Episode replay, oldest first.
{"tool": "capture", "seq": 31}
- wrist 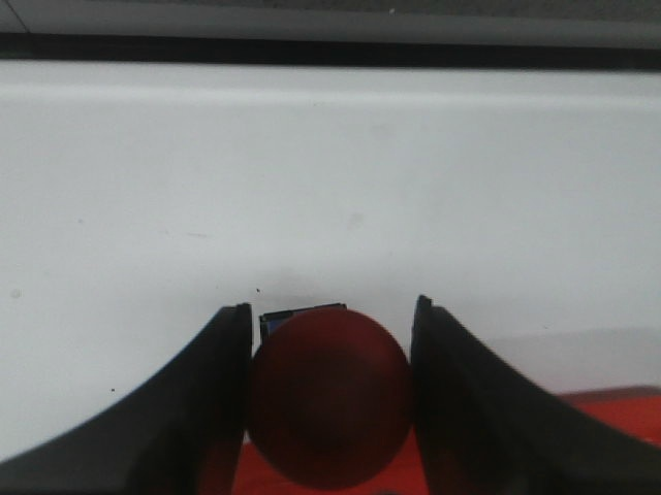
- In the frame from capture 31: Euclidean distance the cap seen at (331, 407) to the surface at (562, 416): 4.6 cm
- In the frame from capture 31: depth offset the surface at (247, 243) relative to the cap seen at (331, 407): 15.1 cm
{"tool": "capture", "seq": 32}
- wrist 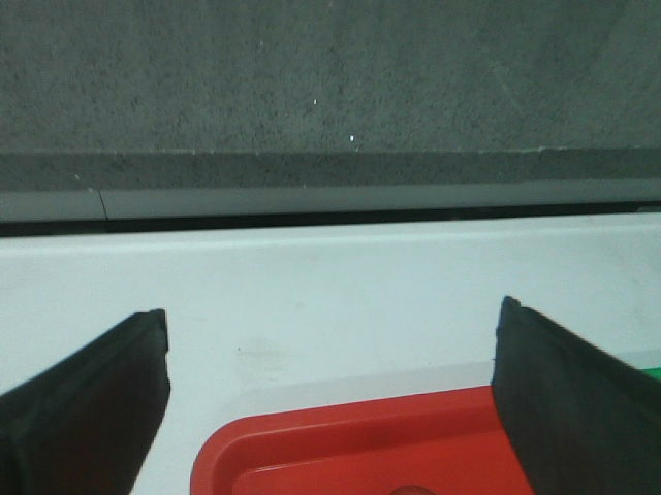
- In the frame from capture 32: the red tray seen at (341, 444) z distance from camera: 34.2 cm
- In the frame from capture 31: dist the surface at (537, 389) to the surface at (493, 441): 1.3 cm
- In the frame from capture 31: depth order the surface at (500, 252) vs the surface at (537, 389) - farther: the surface at (500, 252)
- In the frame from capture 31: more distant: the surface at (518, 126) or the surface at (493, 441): the surface at (518, 126)
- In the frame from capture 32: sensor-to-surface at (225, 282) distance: 43.5 cm
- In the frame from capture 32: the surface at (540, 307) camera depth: 45.6 cm
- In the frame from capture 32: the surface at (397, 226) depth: 50.3 cm
